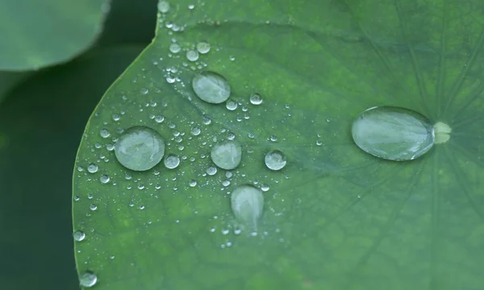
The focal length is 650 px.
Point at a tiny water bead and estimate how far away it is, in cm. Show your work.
Location: (393, 133)
Opposite edges: (352, 128), (434, 138)
Size in the image = √((434 − 352)² + (138 − 128)²) = 83 px
Physical size ≈ 2.6 cm
Distance = focal length × physical size ÷ size in the image = 650 × 2.6 ÷ 83 = 20.4 cm
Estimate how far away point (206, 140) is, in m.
0.20
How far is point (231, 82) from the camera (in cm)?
20.9
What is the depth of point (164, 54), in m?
0.21
